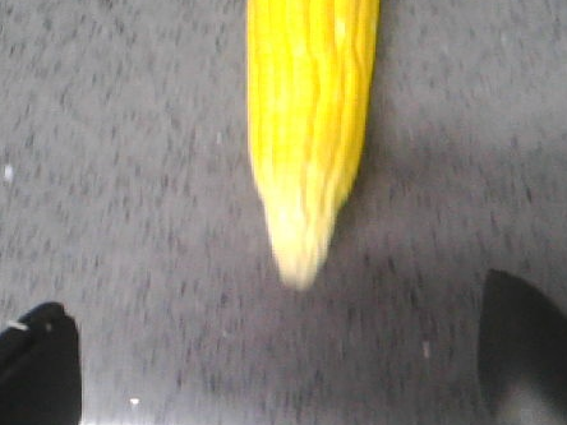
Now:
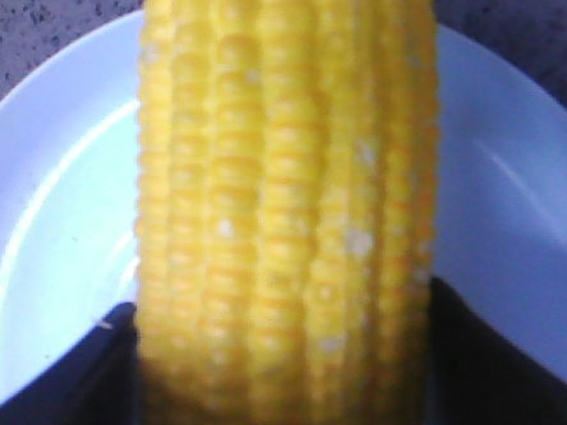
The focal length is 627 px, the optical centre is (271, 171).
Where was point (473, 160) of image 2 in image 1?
out of view
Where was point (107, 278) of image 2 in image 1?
out of view
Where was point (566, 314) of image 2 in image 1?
out of view
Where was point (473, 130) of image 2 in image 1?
out of view
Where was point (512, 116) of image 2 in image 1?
out of view
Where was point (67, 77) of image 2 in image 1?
out of view
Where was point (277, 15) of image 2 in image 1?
out of view
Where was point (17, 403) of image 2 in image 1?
on the gripper
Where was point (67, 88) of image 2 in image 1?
out of view
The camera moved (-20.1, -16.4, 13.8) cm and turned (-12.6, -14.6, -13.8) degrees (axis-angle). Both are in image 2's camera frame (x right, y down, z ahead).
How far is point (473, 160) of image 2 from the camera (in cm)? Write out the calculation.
In image 1: out of view, so can't triangulate
Estimated depth ≈ 14.6 cm
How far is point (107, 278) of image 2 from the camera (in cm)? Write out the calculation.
In image 1: out of view, so can't triangulate
Estimated depth ≈ 17.0 cm
